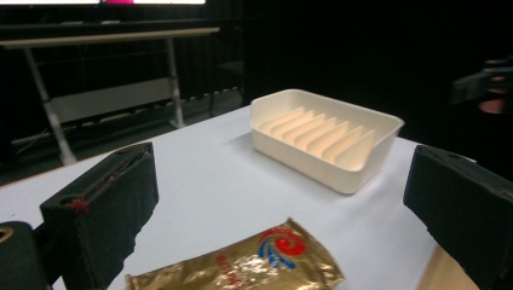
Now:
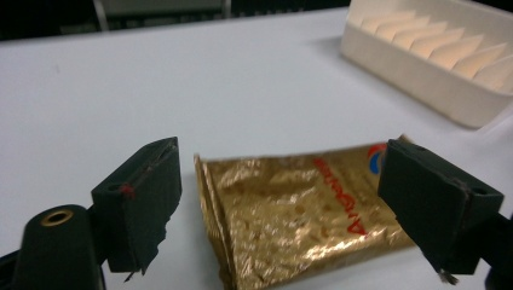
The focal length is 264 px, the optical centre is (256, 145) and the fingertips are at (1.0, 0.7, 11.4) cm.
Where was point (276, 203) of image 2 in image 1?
out of view
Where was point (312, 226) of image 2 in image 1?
out of view
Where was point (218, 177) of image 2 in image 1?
[145, 287]
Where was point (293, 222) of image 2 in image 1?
out of view
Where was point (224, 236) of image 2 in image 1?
out of view
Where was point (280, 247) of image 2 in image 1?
out of view
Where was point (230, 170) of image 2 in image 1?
[154, 280]
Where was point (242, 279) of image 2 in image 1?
out of view
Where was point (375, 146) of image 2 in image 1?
[265, 233]
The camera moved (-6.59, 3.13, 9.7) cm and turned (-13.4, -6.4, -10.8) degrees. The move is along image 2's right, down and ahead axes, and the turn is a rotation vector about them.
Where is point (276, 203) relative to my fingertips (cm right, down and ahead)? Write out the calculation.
Same point in image 1: out of view, so can't triangulate
Depth ≈ 16.3 cm
Right of the camera = (x − centre x) × depth / focal length = (276 − 256) × 16.3 / 264 = 1.2 cm
Down from the camera = (y − centre y) × depth / focal length = (203 − 145) × 16.3 / 264 = 3.6 cm
Offset = (right, down, depth) − fingertips = (1.2, 3.6, 16.3) − (1.0, 0.7, 11.4) = (0.2, 2.9, 4.9) cm
Between the fingers? no
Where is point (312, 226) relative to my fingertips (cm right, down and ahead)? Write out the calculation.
Same point in image 1: out of view, so can't triangulate
Depth ≈ 15.5 cm
Right of the camera = (x − centre x) × depth / focal length = (312 − 256) × 15.5 / 264 = 3.3 cm
Down from the camera = (y − centre y) × depth / focal length = (226 − 145) × 15.5 / 264 = 4.8 cm
Offset = (right, down, depth) − fingertips = (3.3, 4.8, 15.5) − (1.0, 0.7, 11.4) = (2.3, 4.1, 4.1) cm
Between the fingers? no
